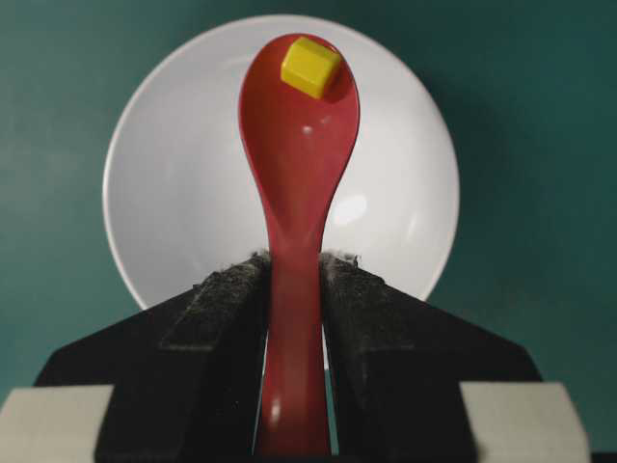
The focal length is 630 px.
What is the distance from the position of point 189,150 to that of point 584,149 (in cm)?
20.5

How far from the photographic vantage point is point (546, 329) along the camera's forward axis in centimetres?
33.1

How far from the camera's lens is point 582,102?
0.328 m

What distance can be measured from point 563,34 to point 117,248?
0.250 metres

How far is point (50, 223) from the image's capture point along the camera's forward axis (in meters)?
0.352

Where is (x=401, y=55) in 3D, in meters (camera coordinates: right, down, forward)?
(0.052, -0.098, 0.333)

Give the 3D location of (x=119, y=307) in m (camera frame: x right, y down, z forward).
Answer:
(-0.104, 0.037, 0.350)

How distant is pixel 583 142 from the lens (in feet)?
1.077

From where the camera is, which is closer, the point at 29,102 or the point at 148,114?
the point at 148,114

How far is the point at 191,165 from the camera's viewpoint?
12.58 inches

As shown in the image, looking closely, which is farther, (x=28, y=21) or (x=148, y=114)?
(x=28, y=21)

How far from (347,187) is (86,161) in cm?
14.7

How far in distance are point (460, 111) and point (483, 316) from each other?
0.110 meters

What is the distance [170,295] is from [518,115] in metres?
0.202

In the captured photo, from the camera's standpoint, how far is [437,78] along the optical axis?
0.333m

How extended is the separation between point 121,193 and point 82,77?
10.3cm

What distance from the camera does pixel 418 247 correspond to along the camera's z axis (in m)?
0.286

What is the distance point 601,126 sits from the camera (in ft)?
1.074

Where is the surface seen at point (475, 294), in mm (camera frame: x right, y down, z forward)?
(91, 29, 334)

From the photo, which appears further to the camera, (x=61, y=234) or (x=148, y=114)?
(x=61, y=234)

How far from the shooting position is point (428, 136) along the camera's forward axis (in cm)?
27.7
